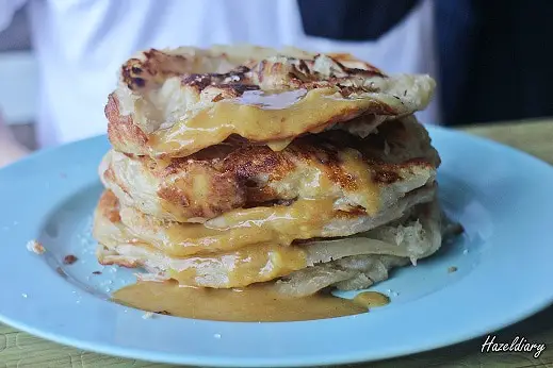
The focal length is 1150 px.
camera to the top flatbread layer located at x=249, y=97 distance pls The top flatbread layer located at x=249, y=97 sits about 0.435 m away.
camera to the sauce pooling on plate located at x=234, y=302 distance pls The sauce pooling on plate located at x=234, y=302 sits about 0.434 m away.
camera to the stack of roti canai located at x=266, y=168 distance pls The stack of roti canai located at x=266, y=168 sits about 0.435 m away.
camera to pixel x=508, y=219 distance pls Pixel x=508, y=219 sits about 0.484 m away.
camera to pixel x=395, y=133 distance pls Pixel x=395, y=133 sits about 0.480 m away.
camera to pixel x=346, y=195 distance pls Pixel x=346, y=195 sits about 0.434 m away.
